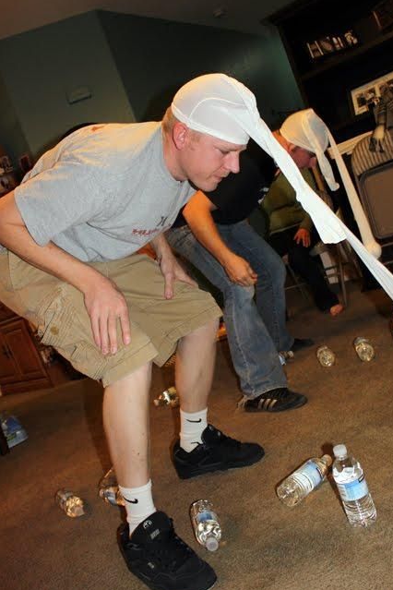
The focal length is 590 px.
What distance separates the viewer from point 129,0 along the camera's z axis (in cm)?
505

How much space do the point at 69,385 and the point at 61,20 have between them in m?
3.03

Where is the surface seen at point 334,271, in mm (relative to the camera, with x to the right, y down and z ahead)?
(1004, -168, 4291)

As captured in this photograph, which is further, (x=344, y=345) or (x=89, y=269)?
(x=344, y=345)

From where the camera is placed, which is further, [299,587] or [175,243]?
[175,243]

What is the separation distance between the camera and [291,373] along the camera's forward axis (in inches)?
100

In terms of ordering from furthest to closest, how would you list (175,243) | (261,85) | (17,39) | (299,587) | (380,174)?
(261,85)
(17,39)
(380,174)
(175,243)
(299,587)

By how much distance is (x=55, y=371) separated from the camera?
4.97 m

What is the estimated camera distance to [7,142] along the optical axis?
210 inches

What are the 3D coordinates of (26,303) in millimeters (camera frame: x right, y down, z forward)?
(-399, 20, 1392)

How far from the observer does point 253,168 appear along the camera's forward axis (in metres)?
2.37

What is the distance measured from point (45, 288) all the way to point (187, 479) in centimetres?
78

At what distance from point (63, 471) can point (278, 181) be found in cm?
282

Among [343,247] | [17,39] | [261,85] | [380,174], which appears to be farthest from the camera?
[261,85]

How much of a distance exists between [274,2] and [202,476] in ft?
20.7

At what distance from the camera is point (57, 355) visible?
4968 mm

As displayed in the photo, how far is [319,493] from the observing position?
144 cm

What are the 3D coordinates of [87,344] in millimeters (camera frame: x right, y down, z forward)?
(-242, 111, 1315)

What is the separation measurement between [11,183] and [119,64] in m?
1.37

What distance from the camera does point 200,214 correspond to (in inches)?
84.1

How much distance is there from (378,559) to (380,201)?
2555mm

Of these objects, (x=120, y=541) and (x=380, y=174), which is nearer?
(x=120, y=541)

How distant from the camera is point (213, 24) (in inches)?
261
